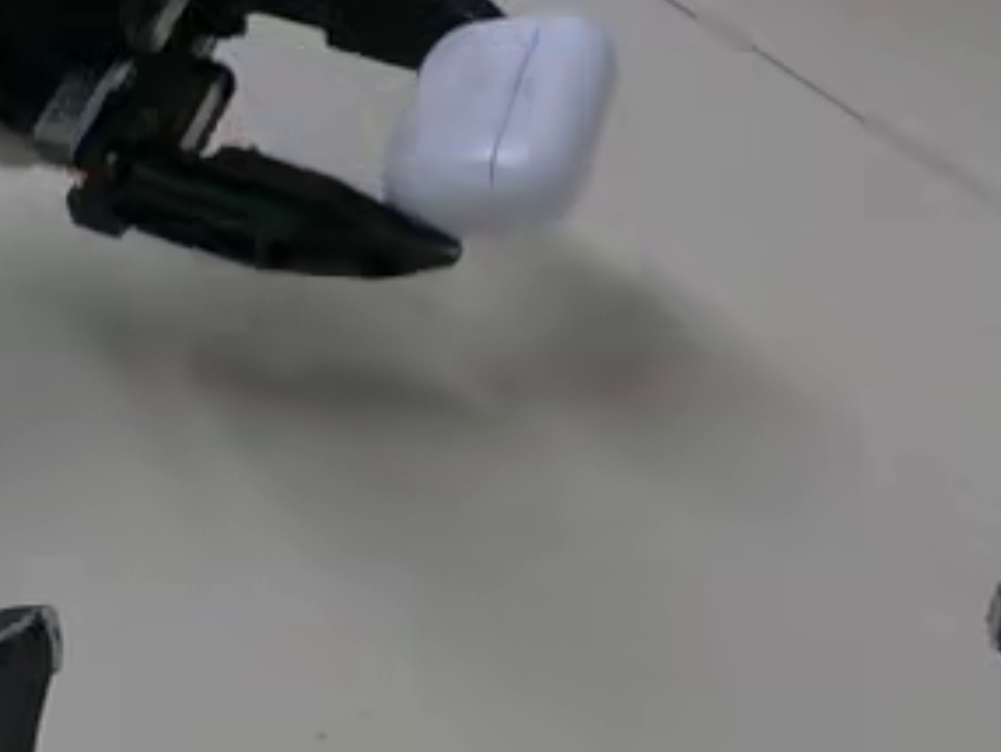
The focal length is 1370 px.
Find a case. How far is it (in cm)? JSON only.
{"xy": [505, 113], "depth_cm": 29.8}
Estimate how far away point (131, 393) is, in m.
0.337
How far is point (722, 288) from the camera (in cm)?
33.9
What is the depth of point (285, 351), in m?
0.341
